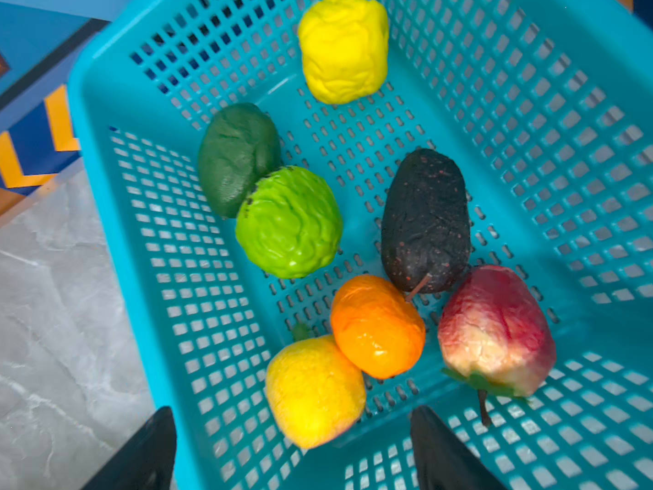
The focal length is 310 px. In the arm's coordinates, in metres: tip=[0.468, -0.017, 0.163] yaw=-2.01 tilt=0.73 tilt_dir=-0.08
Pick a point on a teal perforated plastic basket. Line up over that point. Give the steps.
Teal perforated plastic basket: at (91, 137)
Going straight down, the gripper lands at: (341, 376)
Offset right in the picture ≈ -0.156 m
Offset up in the picture ≈ 0.139 m
Picture right, in the arm's axes = (cos(yaw), sin(yaw)) = (cos(-2.01), sin(-2.01)) = (-0.425, -0.905)
Picture up, in the arm's axes = (-sin(yaw), cos(yaw)) = (0.905, -0.425)
Move = offset right · picture right + offset up · picture up = -0.156 · (-0.425, -0.905) + 0.139 · (0.905, -0.425) = (0.192, 0.082) m
New position = tip + move = (0.468, -0.017) + (0.192, 0.082) = (0.660, 0.065) m
Length of the move = √(0.192² + 0.082²) = 0.209 m
Lined up already (within 0.02 m)? 0.209 ≥ 0.02, so no
